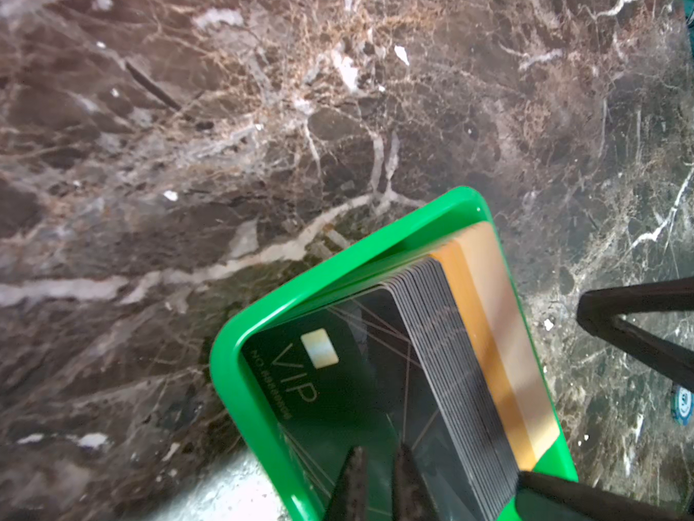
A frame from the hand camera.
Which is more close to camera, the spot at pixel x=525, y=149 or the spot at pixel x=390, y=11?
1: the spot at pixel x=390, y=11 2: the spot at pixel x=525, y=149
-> 1: the spot at pixel x=390, y=11
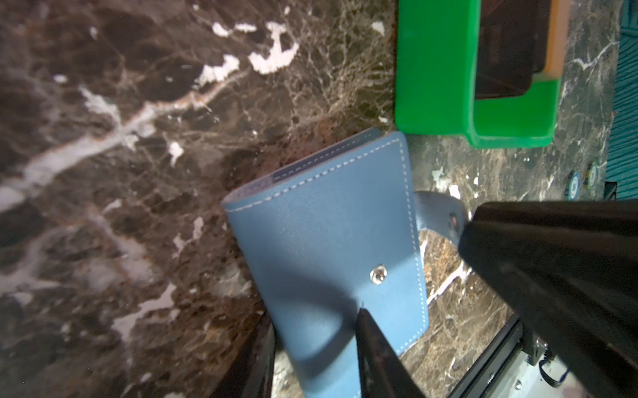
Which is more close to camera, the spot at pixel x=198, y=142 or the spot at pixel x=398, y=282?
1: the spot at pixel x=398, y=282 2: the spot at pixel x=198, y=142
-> 2: the spot at pixel x=198, y=142
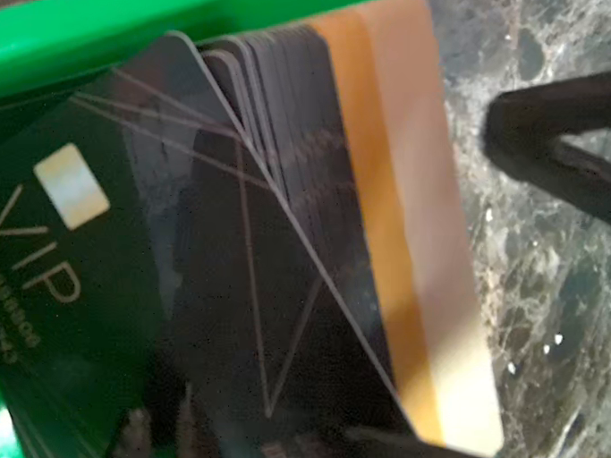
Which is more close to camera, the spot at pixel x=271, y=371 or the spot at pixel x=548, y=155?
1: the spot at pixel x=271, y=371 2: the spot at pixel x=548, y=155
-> 1: the spot at pixel x=271, y=371
